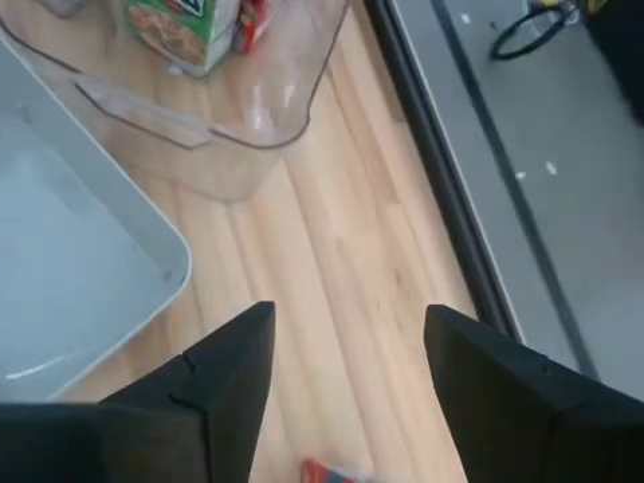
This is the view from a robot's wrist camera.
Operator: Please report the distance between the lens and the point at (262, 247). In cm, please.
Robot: about 33.2 centimeters
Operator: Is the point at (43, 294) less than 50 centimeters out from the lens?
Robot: yes
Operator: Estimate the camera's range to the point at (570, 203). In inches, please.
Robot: about 66.6 inches
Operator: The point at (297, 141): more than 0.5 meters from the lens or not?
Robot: no
